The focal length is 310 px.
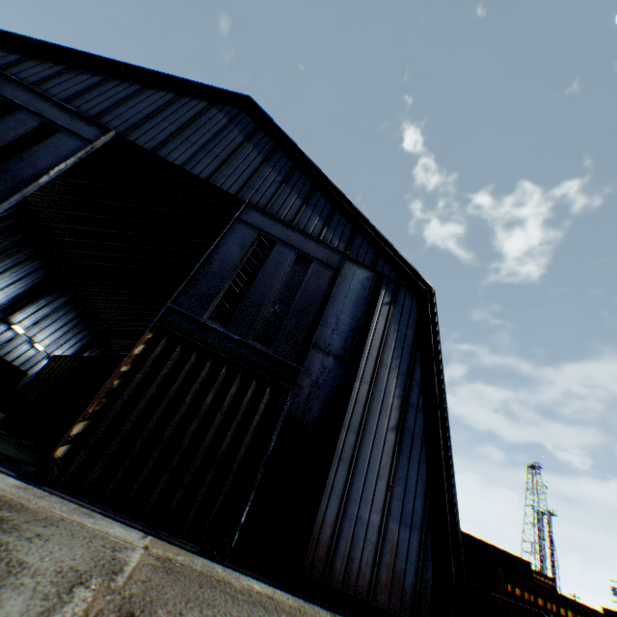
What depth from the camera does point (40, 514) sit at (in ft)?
16.0

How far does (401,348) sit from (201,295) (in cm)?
742

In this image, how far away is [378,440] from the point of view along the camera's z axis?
31.8ft

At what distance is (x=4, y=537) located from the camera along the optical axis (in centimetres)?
353

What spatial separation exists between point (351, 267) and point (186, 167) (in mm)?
7837

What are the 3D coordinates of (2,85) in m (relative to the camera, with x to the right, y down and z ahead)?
(-11.26, -8.21, 11.35)

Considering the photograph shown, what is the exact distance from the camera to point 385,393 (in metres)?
10.5

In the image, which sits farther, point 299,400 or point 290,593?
point 299,400

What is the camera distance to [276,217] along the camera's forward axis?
1248 cm

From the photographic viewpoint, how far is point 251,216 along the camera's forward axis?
12.1m

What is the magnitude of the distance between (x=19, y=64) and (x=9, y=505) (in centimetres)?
1641

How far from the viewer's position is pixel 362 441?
952cm

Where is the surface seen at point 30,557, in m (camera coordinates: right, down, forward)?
(-3.07, 2.75, 3.41)

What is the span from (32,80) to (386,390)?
18.0 m

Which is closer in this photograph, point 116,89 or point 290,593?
point 290,593

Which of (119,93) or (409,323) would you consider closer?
(409,323)

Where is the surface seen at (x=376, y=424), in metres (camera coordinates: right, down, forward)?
(2.18, 3.73, 9.90)

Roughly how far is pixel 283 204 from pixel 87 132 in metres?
7.73

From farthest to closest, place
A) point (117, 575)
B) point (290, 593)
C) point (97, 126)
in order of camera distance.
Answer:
point (97, 126) → point (290, 593) → point (117, 575)

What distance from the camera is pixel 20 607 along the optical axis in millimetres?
2803

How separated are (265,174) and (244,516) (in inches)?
499

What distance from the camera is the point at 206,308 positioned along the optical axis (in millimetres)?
9766

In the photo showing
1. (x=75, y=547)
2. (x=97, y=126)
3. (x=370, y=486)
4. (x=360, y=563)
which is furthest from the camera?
(x=97, y=126)
